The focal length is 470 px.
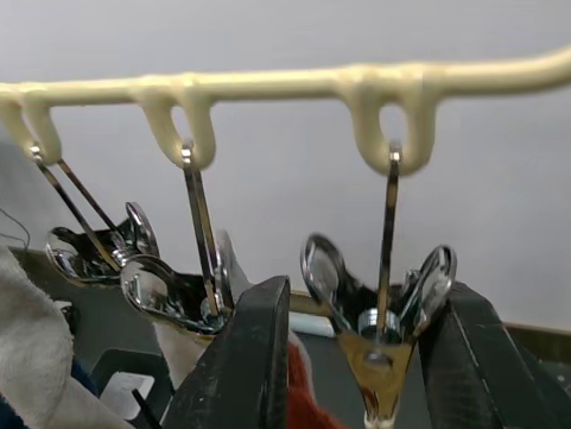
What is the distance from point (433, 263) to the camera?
3.50 inches

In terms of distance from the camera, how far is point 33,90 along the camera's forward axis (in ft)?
0.400

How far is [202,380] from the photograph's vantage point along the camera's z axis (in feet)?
0.223

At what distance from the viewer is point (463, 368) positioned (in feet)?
0.229

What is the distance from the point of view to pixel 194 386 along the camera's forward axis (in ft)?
0.222

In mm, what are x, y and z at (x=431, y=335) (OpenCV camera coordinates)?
(28, 23, 86)

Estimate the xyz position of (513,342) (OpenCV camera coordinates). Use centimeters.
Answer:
(3.6, 2.0, 7.0)

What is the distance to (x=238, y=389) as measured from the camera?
0.212ft

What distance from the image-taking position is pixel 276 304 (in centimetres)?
8.2

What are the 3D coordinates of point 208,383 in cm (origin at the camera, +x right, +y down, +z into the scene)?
(-1.1, 2.5, 6.7)

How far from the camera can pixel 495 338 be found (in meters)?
0.071

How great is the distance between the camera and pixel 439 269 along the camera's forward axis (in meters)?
0.087
